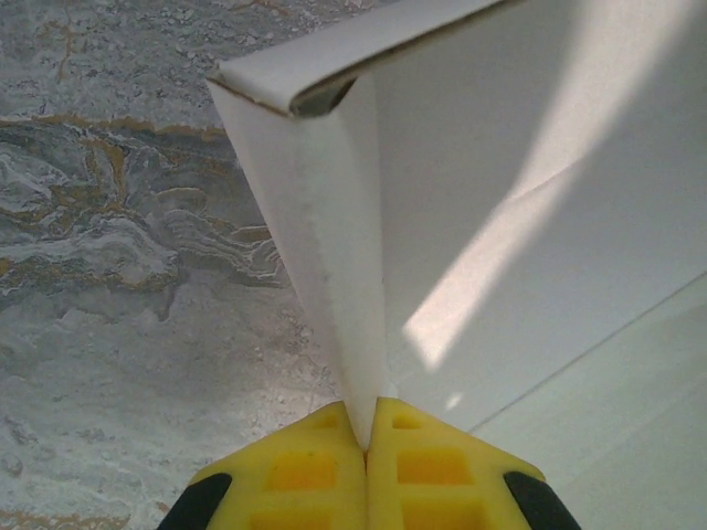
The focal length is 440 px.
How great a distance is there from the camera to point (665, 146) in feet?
0.558

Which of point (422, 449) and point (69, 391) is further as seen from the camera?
point (69, 391)

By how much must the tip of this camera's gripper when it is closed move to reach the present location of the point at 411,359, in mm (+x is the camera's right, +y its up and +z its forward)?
(17, 2, 58)

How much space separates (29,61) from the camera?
5.54 inches

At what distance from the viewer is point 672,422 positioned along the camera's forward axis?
178mm

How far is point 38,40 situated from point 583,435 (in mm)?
242

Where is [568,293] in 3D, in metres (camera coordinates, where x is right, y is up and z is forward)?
(0.082, -0.011, 0.169)

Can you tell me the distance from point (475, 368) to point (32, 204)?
16.1cm

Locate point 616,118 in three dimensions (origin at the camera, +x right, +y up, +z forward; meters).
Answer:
(0.096, 0.055, 0.160)

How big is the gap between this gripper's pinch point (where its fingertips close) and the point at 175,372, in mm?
82

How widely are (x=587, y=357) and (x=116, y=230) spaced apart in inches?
7.18

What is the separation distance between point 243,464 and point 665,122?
0.626ft

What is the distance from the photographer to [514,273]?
0.160m

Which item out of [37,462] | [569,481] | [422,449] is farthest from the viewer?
[569,481]

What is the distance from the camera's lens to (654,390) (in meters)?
0.179

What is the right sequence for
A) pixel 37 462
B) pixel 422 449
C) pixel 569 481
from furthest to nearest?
pixel 569 481, pixel 37 462, pixel 422 449

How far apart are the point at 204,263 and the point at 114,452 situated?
0.068m

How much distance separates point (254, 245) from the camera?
0.153 metres

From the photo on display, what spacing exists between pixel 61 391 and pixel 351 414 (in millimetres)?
109

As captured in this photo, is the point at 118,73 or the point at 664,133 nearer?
the point at 118,73

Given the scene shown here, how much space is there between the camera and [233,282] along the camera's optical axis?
5.95 inches

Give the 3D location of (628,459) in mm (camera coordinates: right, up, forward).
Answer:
(108, -78, 172)

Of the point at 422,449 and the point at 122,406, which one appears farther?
the point at 122,406

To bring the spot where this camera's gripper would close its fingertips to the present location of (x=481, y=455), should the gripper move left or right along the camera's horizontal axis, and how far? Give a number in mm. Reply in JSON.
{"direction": "right", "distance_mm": 18}

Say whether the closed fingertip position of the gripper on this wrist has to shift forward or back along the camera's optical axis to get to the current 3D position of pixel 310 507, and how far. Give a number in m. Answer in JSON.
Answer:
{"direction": "back", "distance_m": 0.035}

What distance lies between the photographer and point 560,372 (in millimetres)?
171

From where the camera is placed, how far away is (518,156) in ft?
0.498
